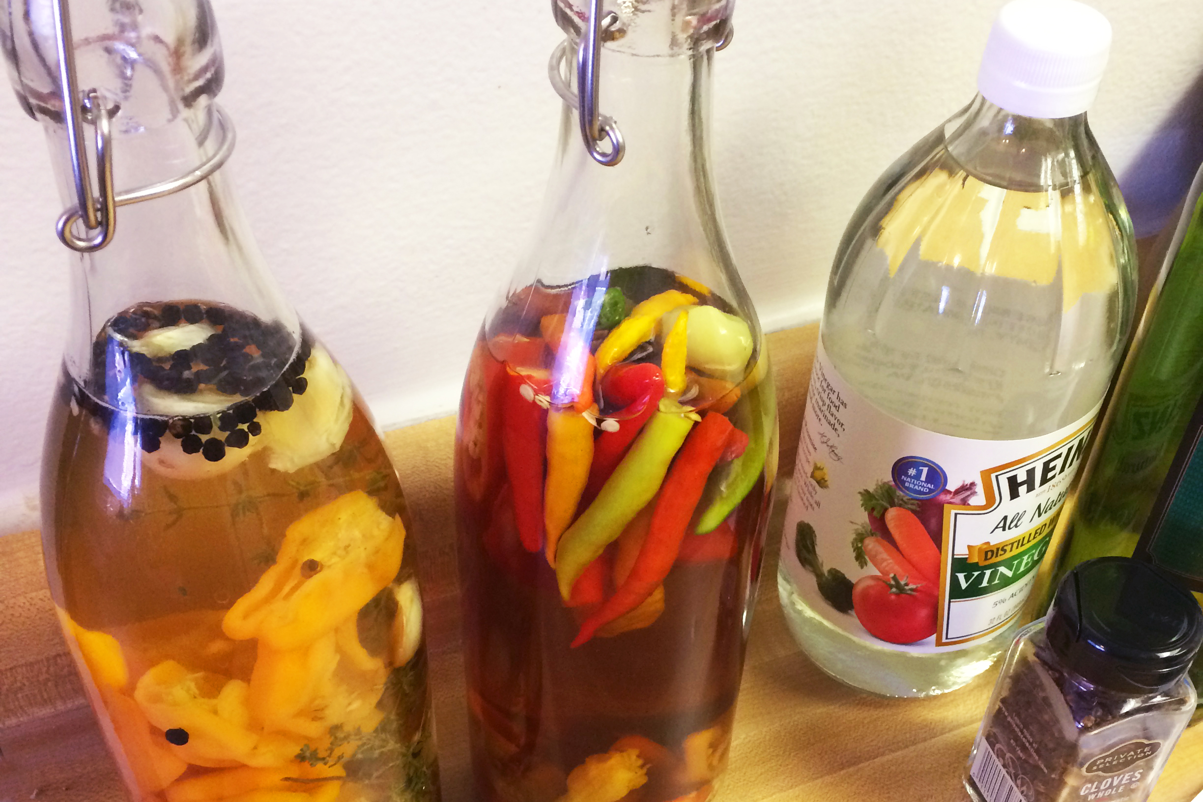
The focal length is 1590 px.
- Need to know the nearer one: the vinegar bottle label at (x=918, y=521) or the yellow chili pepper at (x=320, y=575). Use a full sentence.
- Out of the vinegar bottle label at (x=918, y=521) and the yellow chili pepper at (x=320, y=575), closest to the camera is the yellow chili pepper.
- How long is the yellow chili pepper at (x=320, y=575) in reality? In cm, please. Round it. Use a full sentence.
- The physical length of the yellow chili pepper at (x=320, y=575) comes to roughly 5 centimeters.
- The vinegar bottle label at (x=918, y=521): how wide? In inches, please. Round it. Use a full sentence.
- In reality, the vinegar bottle label at (x=918, y=521) is 3 inches wide.
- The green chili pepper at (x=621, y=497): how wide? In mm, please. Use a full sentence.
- The green chili pepper at (x=621, y=497) is approximately 11 millimeters in width.
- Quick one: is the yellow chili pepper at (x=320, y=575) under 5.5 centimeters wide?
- Yes
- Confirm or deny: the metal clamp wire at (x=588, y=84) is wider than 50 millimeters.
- No
